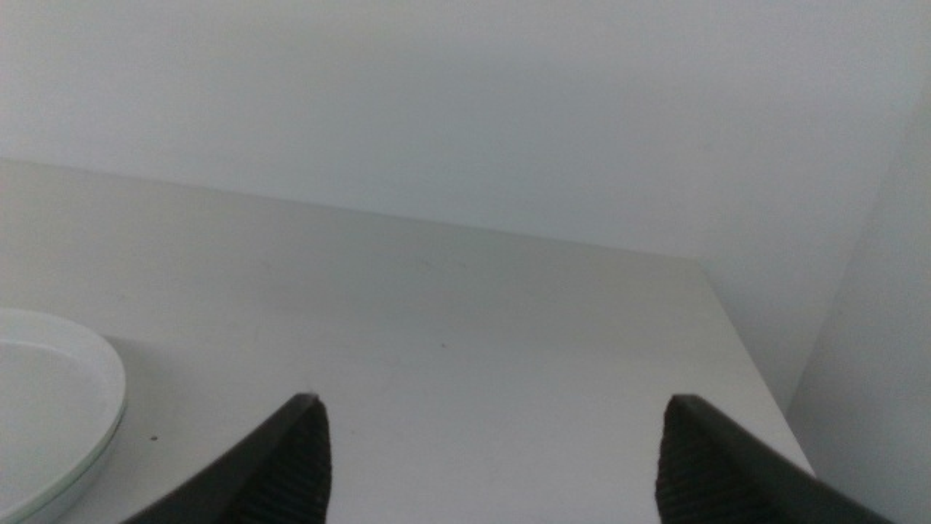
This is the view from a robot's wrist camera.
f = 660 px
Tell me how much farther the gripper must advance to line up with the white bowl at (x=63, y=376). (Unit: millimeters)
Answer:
227 millimeters
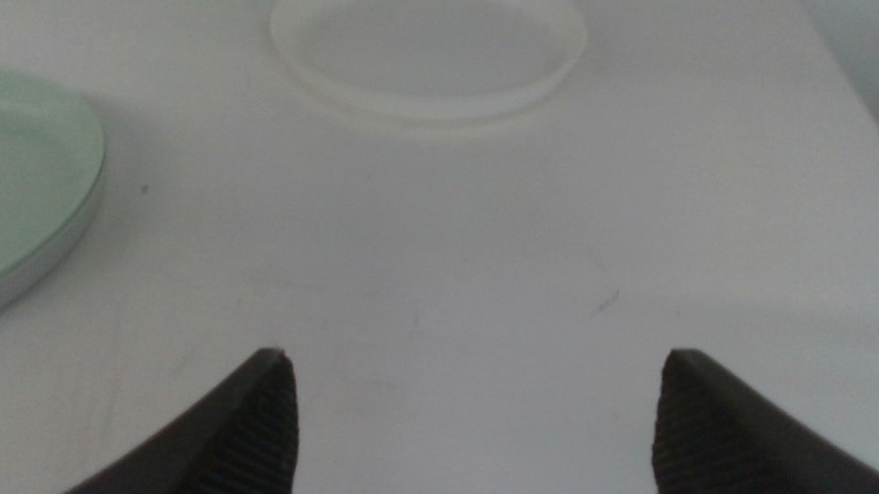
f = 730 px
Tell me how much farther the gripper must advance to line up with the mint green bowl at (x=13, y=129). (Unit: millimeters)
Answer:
258 millimeters
